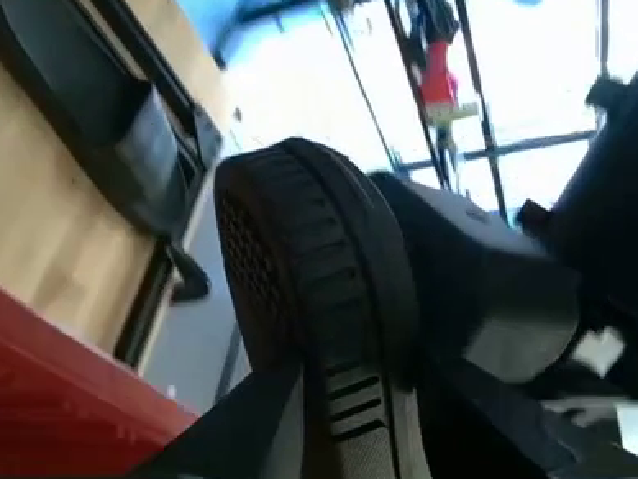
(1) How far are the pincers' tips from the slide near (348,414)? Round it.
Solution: 1 cm
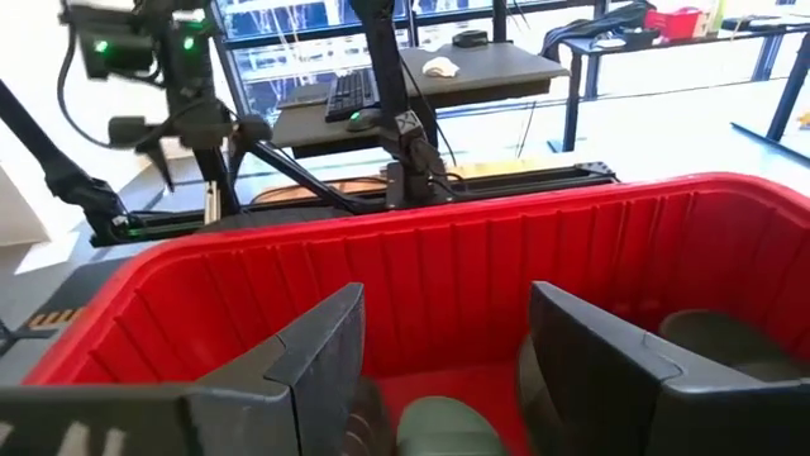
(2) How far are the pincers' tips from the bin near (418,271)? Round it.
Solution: 28 cm
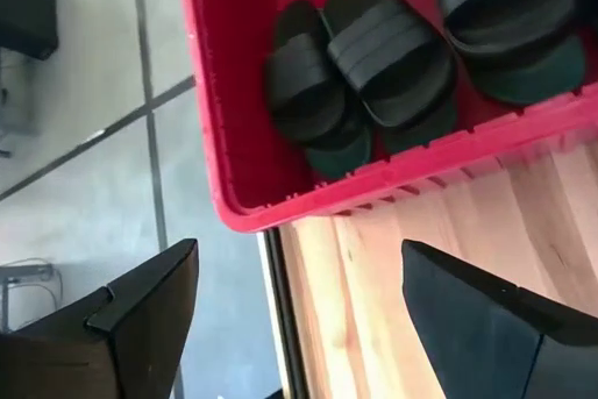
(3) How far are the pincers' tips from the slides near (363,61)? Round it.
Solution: 34 cm
